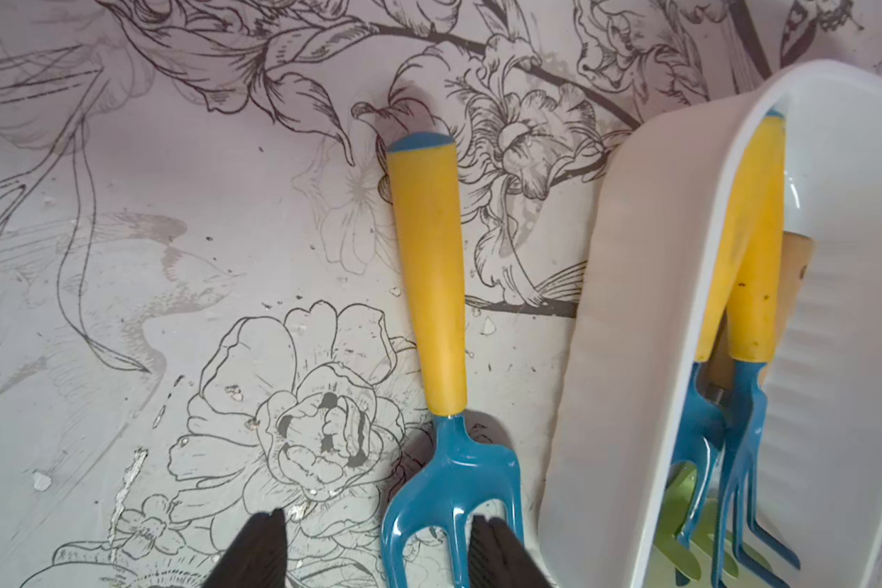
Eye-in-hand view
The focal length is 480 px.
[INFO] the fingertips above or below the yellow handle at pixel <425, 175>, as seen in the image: below
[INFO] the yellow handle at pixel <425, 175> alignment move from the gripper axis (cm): 1.5 to the right, 4.1 up
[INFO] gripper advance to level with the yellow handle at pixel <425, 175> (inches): 3.9
